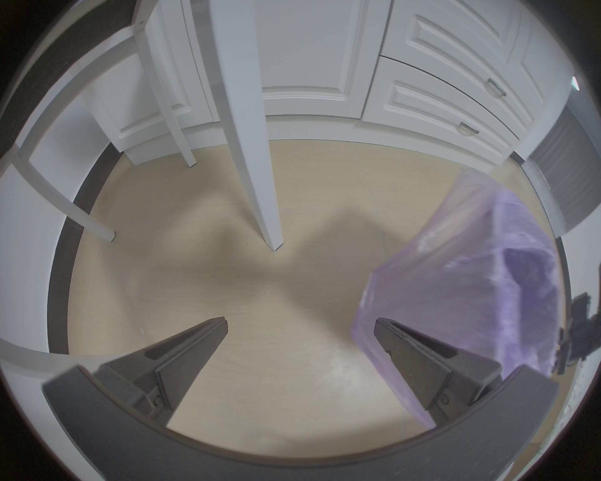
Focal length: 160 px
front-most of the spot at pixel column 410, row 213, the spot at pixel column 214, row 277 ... the spot at pixel column 214, row 277
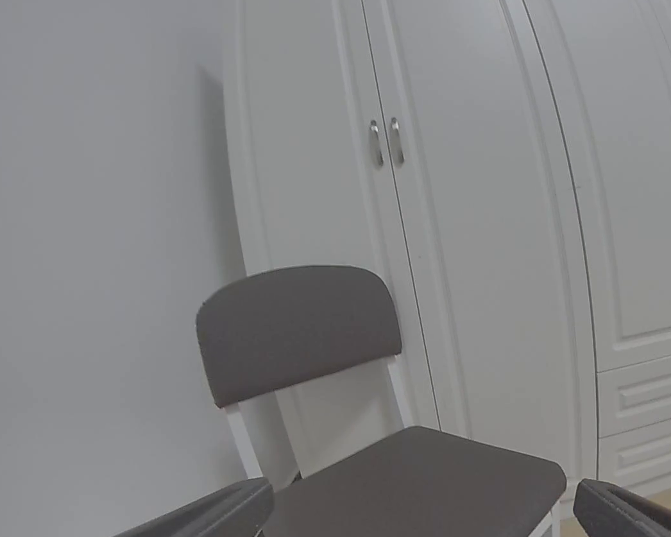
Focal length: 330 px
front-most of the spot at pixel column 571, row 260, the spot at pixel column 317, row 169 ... the spot at pixel column 571, row 260
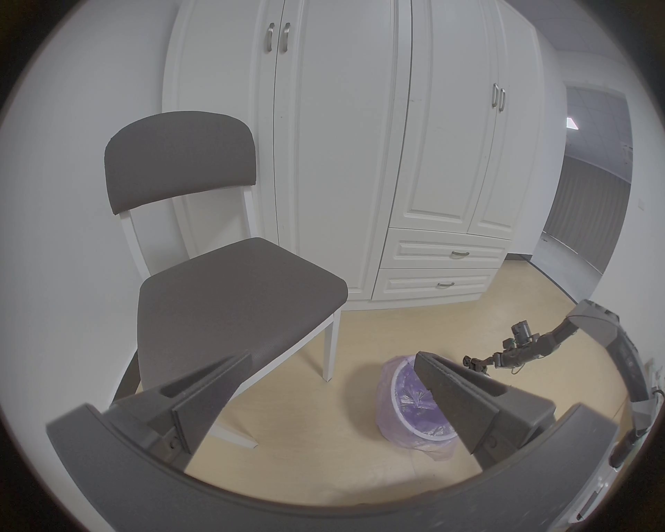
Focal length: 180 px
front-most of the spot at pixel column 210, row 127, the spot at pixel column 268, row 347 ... the spot at pixel column 268, row 347
